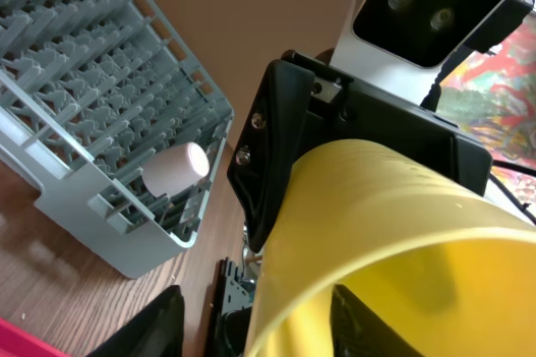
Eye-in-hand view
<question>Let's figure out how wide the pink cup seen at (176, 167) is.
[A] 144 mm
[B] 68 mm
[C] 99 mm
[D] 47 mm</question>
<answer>B</answer>
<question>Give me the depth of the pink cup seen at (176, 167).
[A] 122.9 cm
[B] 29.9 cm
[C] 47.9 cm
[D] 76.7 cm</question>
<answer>C</answer>
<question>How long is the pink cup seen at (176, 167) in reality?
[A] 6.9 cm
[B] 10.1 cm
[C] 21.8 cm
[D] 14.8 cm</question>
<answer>B</answer>
